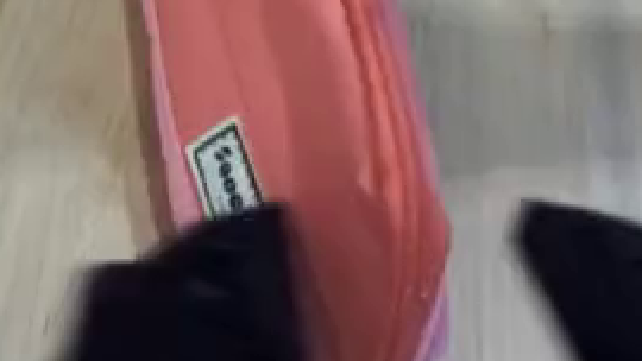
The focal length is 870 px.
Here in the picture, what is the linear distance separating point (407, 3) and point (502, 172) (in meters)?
0.079

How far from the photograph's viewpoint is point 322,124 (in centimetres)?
21.6

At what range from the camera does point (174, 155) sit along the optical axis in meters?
0.249

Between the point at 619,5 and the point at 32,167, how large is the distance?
0.904ft

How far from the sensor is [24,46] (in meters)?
0.277

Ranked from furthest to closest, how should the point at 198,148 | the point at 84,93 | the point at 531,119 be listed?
the point at 531,119, the point at 84,93, the point at 198,148

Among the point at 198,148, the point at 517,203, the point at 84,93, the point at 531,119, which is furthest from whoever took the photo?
the point at 531,119

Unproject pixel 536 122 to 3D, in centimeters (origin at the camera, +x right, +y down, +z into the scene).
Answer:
(8.3, -2.3, 35.2)

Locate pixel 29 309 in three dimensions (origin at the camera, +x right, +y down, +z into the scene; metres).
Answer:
(-0.083, 0.037, 0.240)

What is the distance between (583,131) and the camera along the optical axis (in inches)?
14.17

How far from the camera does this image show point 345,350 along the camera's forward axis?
0.218 m

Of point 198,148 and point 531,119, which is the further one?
point 531,119

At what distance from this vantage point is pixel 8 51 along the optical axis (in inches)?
10.80

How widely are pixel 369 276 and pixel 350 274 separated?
1.3 centimetres

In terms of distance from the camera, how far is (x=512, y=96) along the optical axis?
1.162 feet

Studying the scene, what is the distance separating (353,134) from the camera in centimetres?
20.5

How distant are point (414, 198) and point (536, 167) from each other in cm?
16.1

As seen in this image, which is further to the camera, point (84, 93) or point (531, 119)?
point (531, 119)

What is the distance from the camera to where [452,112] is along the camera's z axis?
33.8cm

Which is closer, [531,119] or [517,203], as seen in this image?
[517,203]

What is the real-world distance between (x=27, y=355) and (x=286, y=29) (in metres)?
0.114

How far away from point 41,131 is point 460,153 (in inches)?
6.03

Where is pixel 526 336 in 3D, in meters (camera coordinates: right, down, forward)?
(0.068, 0.052, 0.304)
